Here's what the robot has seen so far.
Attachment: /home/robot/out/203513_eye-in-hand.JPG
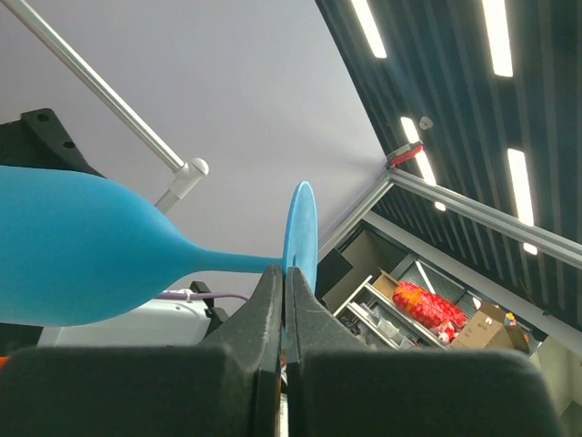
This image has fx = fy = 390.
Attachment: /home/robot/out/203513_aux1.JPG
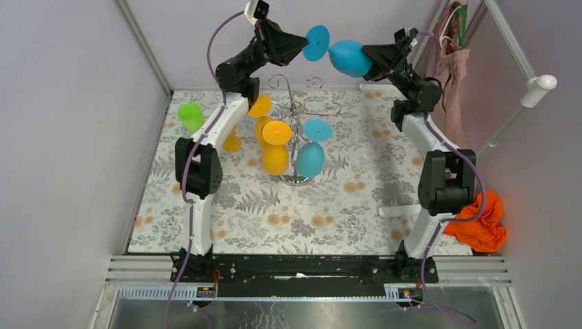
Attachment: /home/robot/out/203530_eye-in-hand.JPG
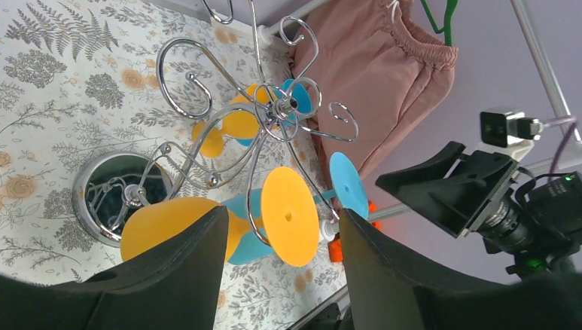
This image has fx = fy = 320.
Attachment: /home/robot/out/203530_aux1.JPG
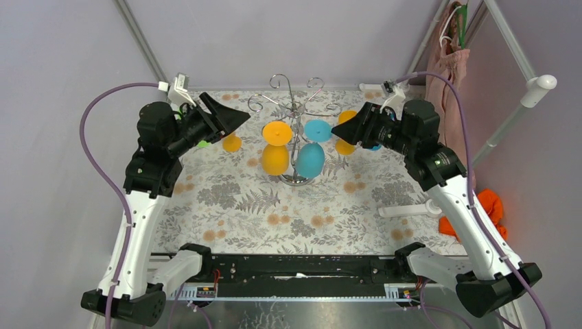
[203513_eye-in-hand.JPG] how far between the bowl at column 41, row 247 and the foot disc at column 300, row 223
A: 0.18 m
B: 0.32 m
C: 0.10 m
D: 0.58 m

C

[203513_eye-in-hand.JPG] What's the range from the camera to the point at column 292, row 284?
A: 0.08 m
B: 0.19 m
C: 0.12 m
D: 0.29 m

C

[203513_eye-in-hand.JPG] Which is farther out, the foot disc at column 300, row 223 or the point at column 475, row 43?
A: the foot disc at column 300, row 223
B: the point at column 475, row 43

B

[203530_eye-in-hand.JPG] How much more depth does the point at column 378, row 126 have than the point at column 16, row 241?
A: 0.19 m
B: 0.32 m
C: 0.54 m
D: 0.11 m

B

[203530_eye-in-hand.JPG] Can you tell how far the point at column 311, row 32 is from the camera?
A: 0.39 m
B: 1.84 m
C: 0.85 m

C

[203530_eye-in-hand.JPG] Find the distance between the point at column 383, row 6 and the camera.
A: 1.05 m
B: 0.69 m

B

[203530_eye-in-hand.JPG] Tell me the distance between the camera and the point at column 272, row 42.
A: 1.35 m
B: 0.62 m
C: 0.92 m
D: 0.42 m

C

